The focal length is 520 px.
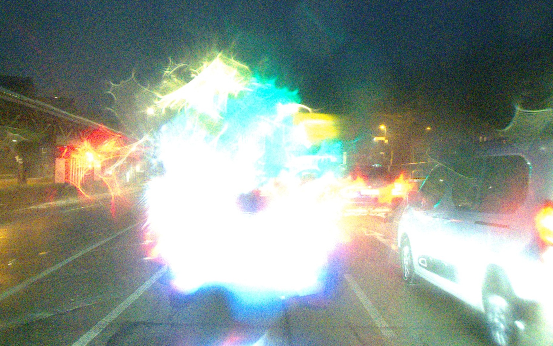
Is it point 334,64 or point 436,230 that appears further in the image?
point 334,64

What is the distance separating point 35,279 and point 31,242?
4.07m

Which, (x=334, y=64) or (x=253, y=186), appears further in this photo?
(x=334, y=64)

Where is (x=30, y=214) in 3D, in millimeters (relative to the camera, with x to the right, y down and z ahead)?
(-7968, 1290, 16849)

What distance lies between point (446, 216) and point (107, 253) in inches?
254

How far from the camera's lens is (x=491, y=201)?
14.7 feet

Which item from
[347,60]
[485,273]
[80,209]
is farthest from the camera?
[347,60]

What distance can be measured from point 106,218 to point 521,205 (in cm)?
1515

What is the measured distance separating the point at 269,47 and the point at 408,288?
146 inches

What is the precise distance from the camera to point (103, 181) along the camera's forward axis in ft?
111

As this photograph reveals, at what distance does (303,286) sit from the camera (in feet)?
17.3

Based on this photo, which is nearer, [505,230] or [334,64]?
[505,230]

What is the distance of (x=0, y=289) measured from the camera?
6.59 metres

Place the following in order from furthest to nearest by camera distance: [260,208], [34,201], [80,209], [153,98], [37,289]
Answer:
[34,201], [80,209], [153,98], [37,289], [260,208]

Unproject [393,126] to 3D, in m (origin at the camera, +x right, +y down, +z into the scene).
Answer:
(10.54, -3.98, 46.88)

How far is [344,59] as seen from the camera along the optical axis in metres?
47.3

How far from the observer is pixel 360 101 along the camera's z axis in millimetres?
47980

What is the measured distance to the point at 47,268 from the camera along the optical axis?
788 cm

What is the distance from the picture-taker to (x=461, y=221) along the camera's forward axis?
540 centimetres

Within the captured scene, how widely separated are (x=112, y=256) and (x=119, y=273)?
5.68 feet

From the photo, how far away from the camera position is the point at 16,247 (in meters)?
10.3

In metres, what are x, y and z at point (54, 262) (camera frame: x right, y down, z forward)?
(-3.58, 1.38, 8.42)

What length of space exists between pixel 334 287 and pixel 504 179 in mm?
1909
